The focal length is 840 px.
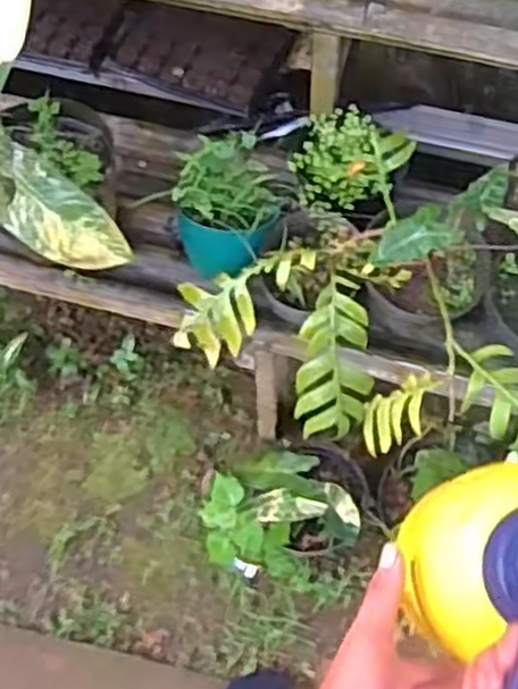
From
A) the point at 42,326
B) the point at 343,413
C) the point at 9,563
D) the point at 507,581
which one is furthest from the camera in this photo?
the point at 42,326

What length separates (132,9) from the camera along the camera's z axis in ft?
4.770

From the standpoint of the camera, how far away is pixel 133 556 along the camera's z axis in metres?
1.589

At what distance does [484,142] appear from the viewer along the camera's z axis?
52.20 inches

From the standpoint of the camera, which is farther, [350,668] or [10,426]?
[10,426]

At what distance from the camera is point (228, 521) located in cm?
137.2

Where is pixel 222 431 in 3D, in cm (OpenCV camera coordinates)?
(-7.0, 16.6, 164.3)

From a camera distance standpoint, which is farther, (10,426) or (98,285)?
(10,426)

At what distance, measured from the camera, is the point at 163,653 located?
1.478 m

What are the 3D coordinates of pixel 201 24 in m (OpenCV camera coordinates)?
(-0.101, -0.562, 1.440)

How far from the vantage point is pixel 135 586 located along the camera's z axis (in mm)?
1514

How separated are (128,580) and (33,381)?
0.424 m

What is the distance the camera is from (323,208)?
3.825ft

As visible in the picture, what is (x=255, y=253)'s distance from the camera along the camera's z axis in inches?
45.24

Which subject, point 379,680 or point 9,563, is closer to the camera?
point 379,680

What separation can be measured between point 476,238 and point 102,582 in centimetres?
89.1

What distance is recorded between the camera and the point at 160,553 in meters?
1.605

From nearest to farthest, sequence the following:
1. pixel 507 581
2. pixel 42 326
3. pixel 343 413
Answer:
pixel 507 581, pixel 343 413, pixel 42 326

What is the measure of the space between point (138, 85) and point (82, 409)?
63.4 centimetres

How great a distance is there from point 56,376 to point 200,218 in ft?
2.094

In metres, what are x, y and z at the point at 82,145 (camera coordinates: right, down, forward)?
(-0.260, -0.294, 1.229)

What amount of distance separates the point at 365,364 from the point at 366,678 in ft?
2.368

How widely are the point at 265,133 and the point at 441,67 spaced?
766 mm
